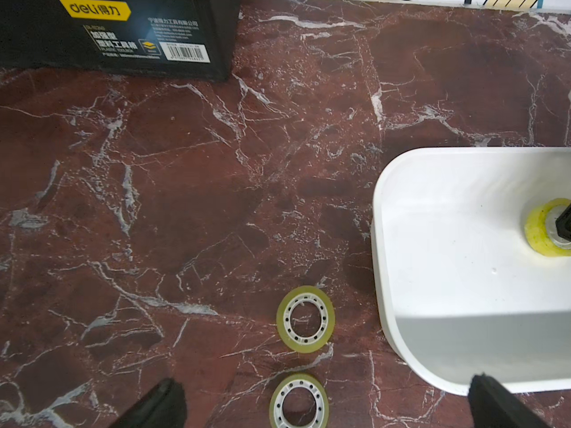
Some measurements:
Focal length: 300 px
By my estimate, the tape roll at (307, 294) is 9.5 inches from the camera.
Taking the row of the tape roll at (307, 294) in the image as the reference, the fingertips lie below it.
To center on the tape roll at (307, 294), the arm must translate left.
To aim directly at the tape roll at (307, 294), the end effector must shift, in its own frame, down.
